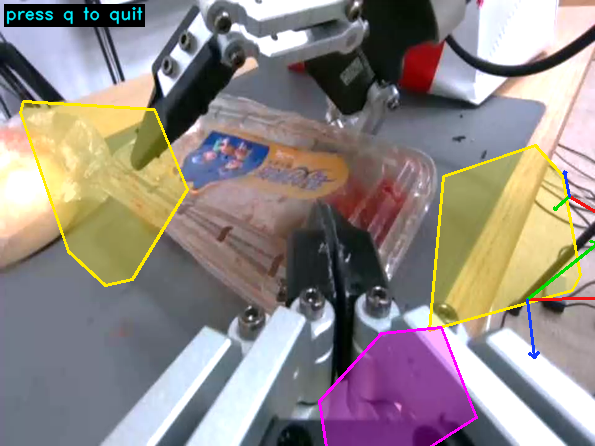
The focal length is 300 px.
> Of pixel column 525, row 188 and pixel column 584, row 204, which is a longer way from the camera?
Pixel column 584, row 204.
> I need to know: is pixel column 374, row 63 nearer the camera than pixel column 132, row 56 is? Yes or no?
Yes.
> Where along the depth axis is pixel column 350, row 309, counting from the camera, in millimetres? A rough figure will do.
95 millimeters.
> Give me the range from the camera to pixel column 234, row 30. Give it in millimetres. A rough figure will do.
103 millimeters.
